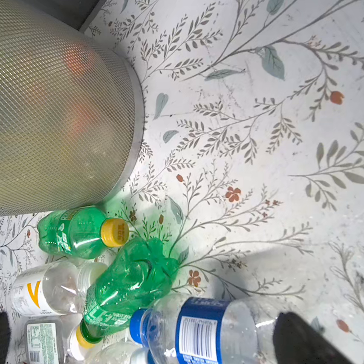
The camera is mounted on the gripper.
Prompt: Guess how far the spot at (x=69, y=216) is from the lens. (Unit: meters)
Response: Around 0.350 metres.

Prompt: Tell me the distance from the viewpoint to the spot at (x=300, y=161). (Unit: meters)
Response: I'd say 0.242 metres.

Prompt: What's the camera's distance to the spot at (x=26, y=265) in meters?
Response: I'd say 0.535 metres.

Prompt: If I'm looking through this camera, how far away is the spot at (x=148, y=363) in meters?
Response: That's 0.277 metres.

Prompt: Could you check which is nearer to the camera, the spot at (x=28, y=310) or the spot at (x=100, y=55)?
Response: The spot at (x=100, y=55) is closer to the camera.

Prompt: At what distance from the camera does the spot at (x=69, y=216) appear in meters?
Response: Somewhere near 0.352 metres.

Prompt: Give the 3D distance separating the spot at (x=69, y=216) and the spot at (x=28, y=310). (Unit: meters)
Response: I'd say 0.158 metres.

